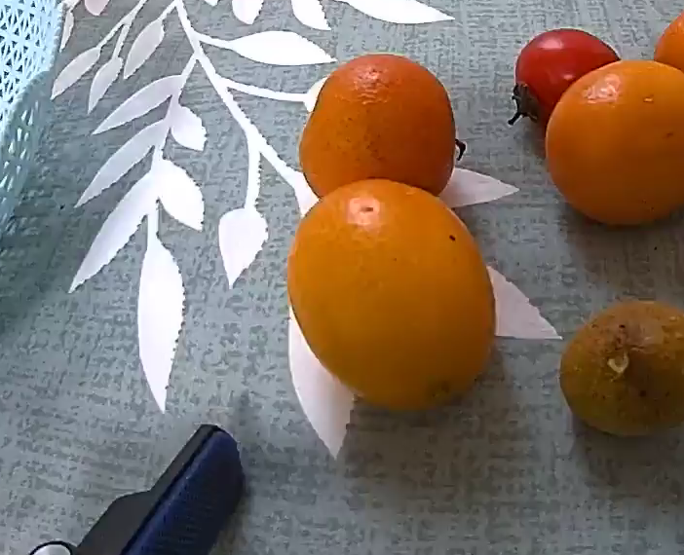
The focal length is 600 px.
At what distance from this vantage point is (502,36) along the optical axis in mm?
179

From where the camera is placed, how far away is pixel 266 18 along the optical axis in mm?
211

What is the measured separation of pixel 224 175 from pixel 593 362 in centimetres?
11.3

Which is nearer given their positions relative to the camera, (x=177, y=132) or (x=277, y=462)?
(x=277, y=462)

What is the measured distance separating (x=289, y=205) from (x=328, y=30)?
0.08 m

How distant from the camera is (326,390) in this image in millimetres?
125

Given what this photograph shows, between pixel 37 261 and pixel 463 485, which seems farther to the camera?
pixel 37 261

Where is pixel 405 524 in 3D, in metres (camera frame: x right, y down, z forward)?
(0.010, 0.046, 0.105)

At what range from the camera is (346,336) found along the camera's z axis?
0.10 meters

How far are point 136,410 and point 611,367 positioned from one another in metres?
0.10

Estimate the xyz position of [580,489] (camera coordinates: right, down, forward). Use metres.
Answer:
(0.043, 0.040, 0.100)

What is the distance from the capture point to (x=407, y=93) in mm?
123

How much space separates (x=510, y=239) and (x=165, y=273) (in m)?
0.09

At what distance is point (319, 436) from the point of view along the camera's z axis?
0.391 feet

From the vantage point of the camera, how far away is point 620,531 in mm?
93

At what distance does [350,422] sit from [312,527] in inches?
0.91

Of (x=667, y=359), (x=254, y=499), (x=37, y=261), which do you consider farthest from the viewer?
(x=37, y=261)

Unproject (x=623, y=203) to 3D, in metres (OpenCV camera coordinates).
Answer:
(0.060, -0.016, 0.119)

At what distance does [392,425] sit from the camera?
0.385 feet

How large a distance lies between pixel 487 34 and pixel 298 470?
146 mm

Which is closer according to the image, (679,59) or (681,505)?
(681,505)

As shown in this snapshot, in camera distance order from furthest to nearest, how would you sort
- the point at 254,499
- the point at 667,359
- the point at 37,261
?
1. the point at 37,261
2. the point at 254,499
3. the point at 667,359

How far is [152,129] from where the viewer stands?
0.615ft
